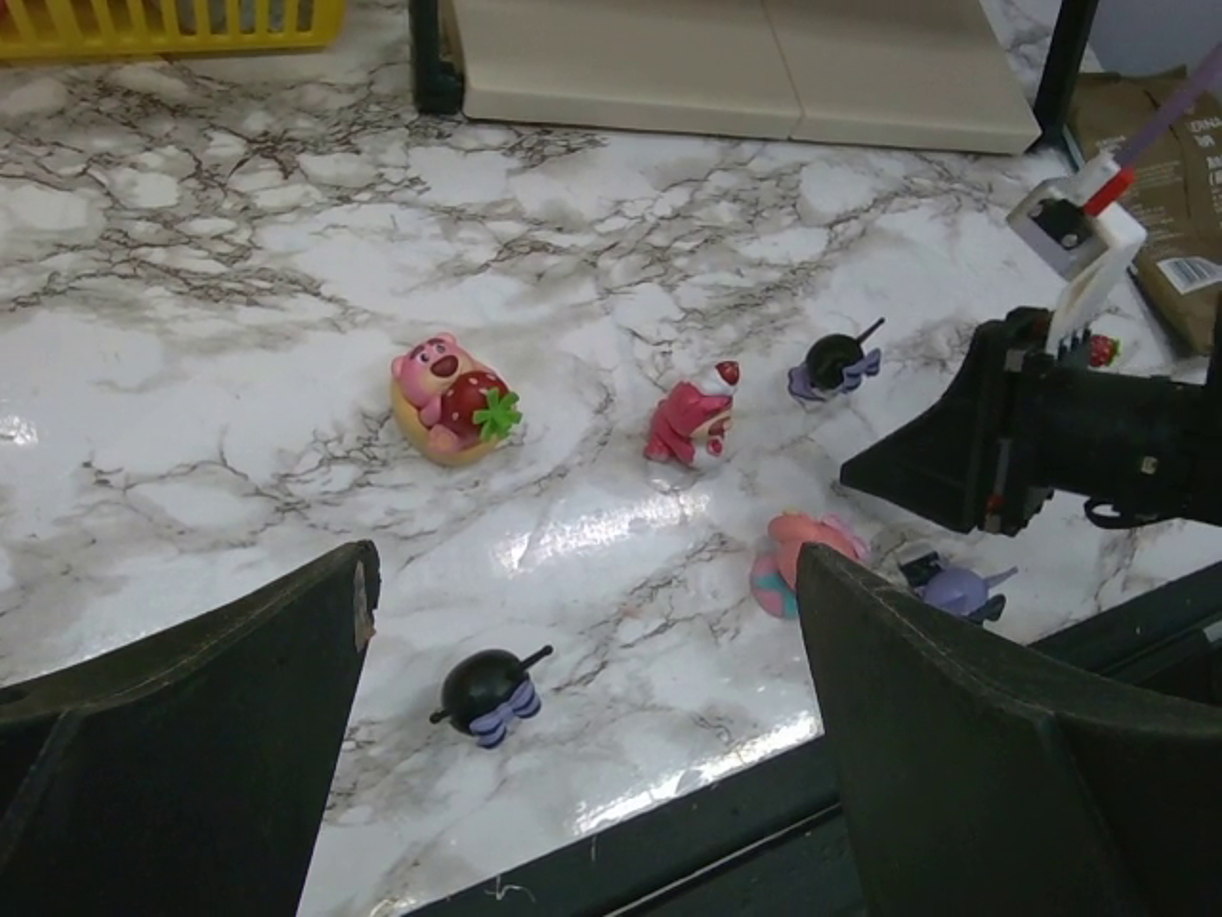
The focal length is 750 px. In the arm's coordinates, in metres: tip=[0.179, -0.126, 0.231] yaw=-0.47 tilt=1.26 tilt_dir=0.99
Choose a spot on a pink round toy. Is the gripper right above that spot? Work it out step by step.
Pink round toy: at (774, 572)
Spot straight below the gripper: (461, 662)
Gap right in the picture ≈ 0.170 m
Gap up in the picture ≈ 0.058 m
Picture right, in the arm's axes = (cos(yaw), sin(yaw)) = (cos(-0.47), sin(-0.47)) = (0.892, -0.453)
Picture up, in the arm's axes = (-sin(yaw), cos(yaw)) = (0.453, 0.892)
Move = gap right * picture right + gap up * picture up = 0.170 * (0.892, -0.453) + 0.058 * (0.453, 0.892) = (0.178, -0.025) m
Goal = tip + move = (0.179, -0.126) + (0.178, -0.025) = (0.357, -0.151) m
Length of the move = sqrt(0.178^2 + (-0.025)^2) = 0.180 m
Lined up (within 0.02 m)? 0.180 >= 0.02, so no
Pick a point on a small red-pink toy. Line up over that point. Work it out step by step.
Small red-pink toy: at (690, 425)
Spot straight below the gripper: (461, 662)
Gap right in the picture ≈ 0.106 m
Gap up in the picture ≈ 0.121 m
Picture right, in the arm's axes = (cos(yaw), sin(yaw)) = (cos(-0.47), sin(-0.47)) = (0.892, -0.453)
Picture up, in the arm's axes = (-sin(yaw), cos(yaw)) = (0.453, 0.892)
Move = gap right * picture right + gap up * picture up = 0.106 * (0.892, -0.453) + 0.121 * (0.453, 0.892) = (0.149, 0.060) m
Goal = tip + move = (0.179, -0.126) + (0.149, 0.060) = (0.328, -0.066) m
Length of the move = sqrt(0.149^2 + 0.060^2) = 0.161 m
Lined up before the move (within 0.02 m)? 0.161 >= 0.02, so no
